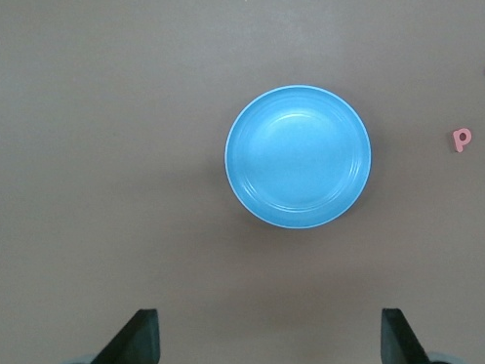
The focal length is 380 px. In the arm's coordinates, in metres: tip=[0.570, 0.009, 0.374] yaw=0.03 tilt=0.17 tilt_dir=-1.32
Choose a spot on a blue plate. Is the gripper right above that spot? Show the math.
Blue plate: pixel (299, 156)
Going straight down, the gripper lands at: (276, 151)
Error right in the image ≈ 0.031 m
Error up in the image ≈ -0.009 m
Image right, in the arm's axes = (cos(yaw), sin(yaw)) = (cos(0.03), sin(0.03)) = (1.000, 0.030)
Image up, in the arm's axes = (-sin(yaw), cos(yaw)) = (-0.030, 1.000)
Move = error right · image right + error up · image up = 0.031 · (1.000, 0.030) + (-0.009) · (-0.030, 1.000) = (0.031, -0.008) m
Goal = tip + move = (0.570, 0.009) + (0.031, -0.008) = (0.601, 0.001) m
Length of the move = √(0.031² + (-0.008)²) = 0.032 m
Lined up (within 0.02 m)? 0.032 ≥ 0.02, so no
